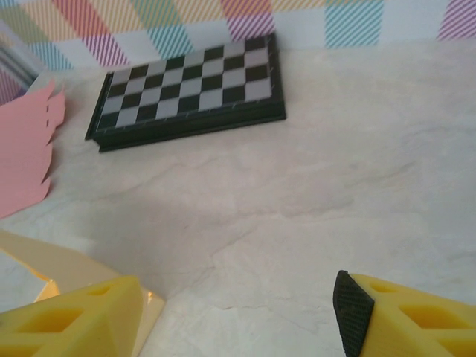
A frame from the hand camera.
Operator: Along the gripper's pointing direction, how far is the fingertip plane from the folding chessboard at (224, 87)? (in inches) Number only.
Robot: 17.5
Operator: How much do the fingers need to go left or right to get in line with the folding chessboard? (in inches) Number only. Positive means left.
Robot: 0.8
